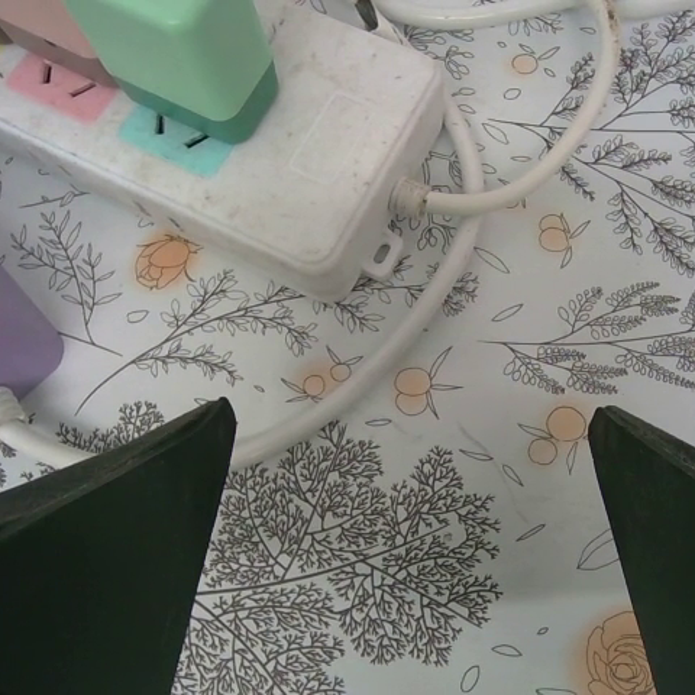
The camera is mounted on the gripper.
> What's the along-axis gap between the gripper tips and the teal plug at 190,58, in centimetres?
Looks like 5.3 centimetres.
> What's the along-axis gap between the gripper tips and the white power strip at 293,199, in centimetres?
Looks like 5.4 centimetres.
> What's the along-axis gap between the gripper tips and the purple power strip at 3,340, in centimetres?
Looks like 2.0 centimetres.
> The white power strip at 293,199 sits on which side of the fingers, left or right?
Hmm, left.
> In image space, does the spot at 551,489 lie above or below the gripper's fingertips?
In the photo, the spot at 551,489 is below the gripper's fingertips.
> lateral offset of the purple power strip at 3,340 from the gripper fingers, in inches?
It comes to 4.5 inches left.
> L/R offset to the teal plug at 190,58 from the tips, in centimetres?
Best guess: 5.1 centimetres left.
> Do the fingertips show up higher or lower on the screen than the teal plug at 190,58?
The fingertips are lower in the photo.
